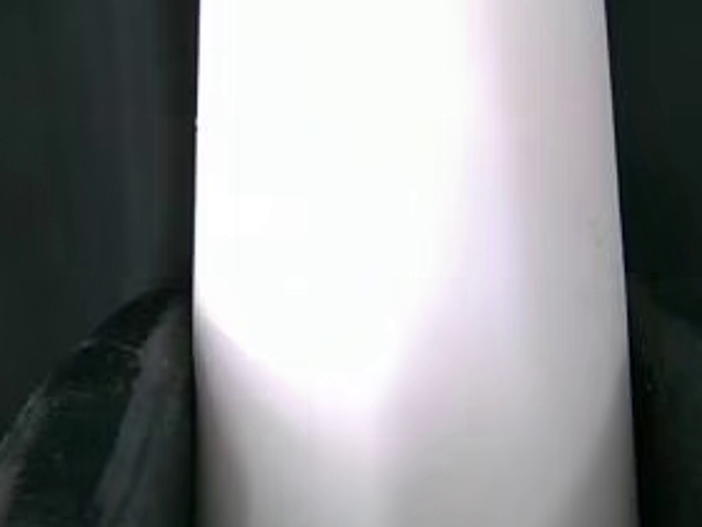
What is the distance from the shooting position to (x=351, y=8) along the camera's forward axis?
0.076 meters

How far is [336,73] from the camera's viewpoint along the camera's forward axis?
76mm

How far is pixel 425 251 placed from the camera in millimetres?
73

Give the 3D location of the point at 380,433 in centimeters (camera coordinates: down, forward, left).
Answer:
(1.2, 7.2, -0.2)

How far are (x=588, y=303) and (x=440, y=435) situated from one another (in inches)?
0.61

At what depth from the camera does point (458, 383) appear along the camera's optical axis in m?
0.072

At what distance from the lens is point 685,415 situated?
7.4cm

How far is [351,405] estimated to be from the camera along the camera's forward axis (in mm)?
72

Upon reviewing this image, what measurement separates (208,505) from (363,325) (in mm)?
20

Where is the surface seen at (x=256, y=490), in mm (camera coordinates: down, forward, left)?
(17, 76, 7)

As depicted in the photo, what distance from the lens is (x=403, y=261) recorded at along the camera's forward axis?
0.238ft

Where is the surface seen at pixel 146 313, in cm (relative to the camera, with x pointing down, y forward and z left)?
(0.4, 8.3, 1.7)

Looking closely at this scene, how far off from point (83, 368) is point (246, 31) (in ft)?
0.099

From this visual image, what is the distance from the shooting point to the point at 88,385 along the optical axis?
0.072 meters

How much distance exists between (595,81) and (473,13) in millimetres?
13

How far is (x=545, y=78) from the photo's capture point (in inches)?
3.14
